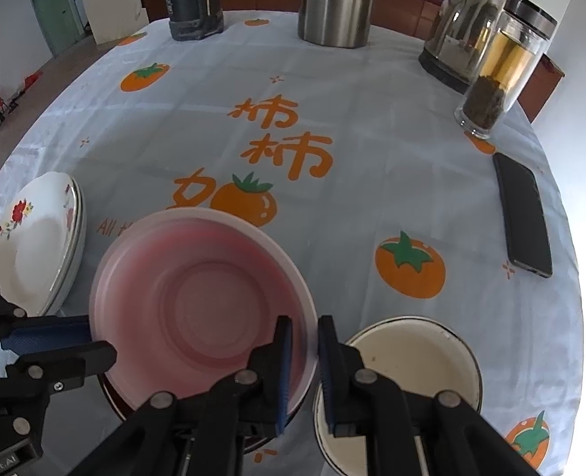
### What's the distance to the spot at column 338, row 373 from the camera position in meters?
Approx. 0.080 m

### What is the distance between the camera and the spot at column 277, row 116 in meters?
Approx. 0.283 m

### Quick one: depth of the spot at column 341, row 237 in meters?
Approx. 0.216 m

